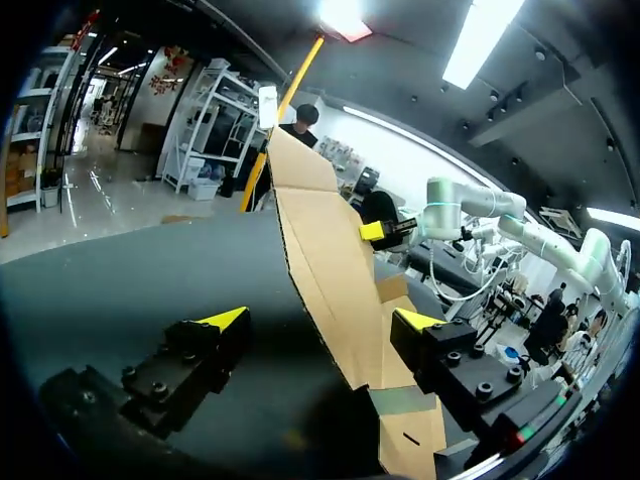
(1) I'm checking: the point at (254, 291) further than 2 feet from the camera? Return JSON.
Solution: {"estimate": false}
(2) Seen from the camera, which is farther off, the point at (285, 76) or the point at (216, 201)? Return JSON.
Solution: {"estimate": "point at (285, 76)"}
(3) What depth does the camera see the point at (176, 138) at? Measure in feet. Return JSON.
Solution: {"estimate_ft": 7.5}
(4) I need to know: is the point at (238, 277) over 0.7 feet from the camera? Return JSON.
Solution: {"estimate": true}
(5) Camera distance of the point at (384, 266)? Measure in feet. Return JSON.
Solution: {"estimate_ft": 2.3}
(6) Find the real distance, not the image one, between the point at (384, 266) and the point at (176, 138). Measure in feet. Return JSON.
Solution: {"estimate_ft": 10.4}
